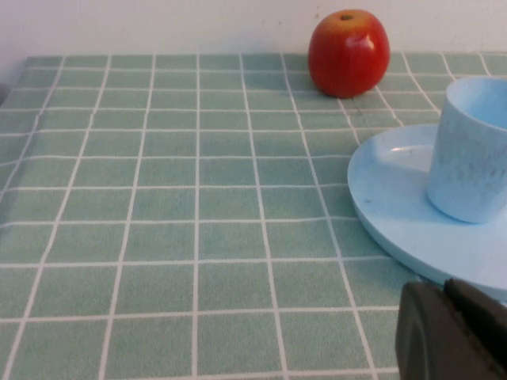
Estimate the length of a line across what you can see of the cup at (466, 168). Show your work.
True span: about 10.3 cm
Edges: (466, 78), (466, 221)
Span in pixels = 221 - 78 = 143 px
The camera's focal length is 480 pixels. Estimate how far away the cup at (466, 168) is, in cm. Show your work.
Depth = focal length * true span / span in pixels = 480 * 10.3 / 143 = 34.6 cm
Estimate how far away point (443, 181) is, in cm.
35.3
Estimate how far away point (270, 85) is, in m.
0.533
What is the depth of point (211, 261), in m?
0.324
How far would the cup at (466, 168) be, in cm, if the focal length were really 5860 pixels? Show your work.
Depth = focal length * true span / span in pixels = 5860 * 10.3 / 143 = 422.1 cm
